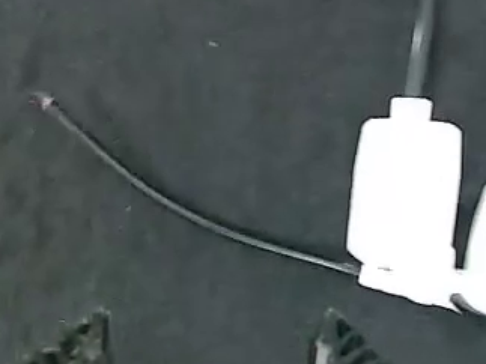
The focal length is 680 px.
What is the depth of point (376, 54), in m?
0.238
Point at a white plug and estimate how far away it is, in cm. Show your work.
Position in the image: (405, 197)
Endpoints: (399, 296), (409, 97)
Apparent size = sqrt((409 - 399)**2 + (296 - 97)**2) = 199 px
Real size ~ 6.9 cm
Distance from the camera = focal length * real size / apparent size = 680 * 6.9 / 199 = 23.6 cm
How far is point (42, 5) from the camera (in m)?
0.241
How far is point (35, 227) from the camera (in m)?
0.250
